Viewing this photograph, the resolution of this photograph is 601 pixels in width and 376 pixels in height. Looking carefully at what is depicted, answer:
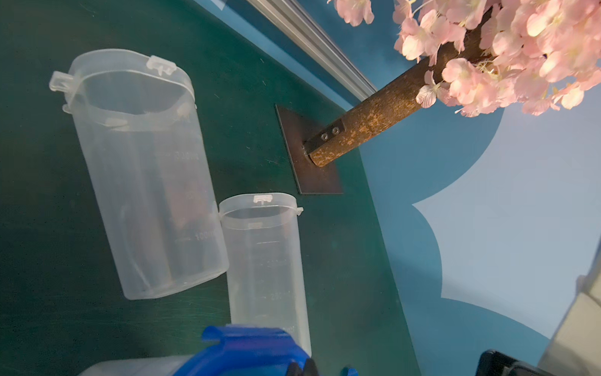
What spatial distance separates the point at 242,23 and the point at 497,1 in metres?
0.286

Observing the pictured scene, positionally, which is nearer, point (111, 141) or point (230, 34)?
point (111, 141)

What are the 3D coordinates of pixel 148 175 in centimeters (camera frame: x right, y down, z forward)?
(-9.2, -0.6, 15.5)

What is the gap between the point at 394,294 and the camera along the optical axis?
1.590 feet

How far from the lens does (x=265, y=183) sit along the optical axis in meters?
0.300

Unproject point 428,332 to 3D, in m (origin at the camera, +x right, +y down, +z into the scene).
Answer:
(0.287, 0.303, 0.536)

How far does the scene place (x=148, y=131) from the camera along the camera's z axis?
15.8 cm

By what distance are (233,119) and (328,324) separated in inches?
10.21

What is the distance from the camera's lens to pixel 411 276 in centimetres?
56.8

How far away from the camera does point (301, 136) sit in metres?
0.391

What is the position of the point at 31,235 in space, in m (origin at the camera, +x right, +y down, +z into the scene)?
(-0.154, 0.025, 0.142)

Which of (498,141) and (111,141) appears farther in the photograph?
(498,141)

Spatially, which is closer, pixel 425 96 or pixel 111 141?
pixel 111 141

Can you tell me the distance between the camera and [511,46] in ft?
0.854

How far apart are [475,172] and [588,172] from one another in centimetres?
15.5

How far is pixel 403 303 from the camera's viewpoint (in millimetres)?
567

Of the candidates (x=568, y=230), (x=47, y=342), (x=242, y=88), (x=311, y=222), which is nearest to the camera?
(x=47, y=342)

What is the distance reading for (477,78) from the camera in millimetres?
281

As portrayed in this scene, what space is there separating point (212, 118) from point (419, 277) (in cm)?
53.0

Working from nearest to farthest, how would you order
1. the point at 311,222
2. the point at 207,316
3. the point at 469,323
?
the point at 207,316
the point at 311,222
the point at 469,323

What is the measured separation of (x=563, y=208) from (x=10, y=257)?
685 mm

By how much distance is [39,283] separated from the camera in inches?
5.41

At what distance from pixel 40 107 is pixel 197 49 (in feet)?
0.522
